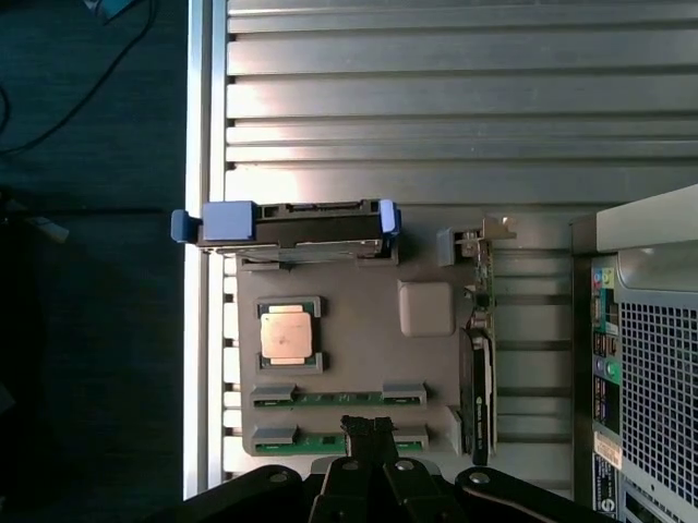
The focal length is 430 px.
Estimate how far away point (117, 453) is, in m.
1.255
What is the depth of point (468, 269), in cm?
36.4
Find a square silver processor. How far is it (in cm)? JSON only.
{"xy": [287, 329], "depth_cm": 36.1}
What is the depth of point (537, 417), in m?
0.366
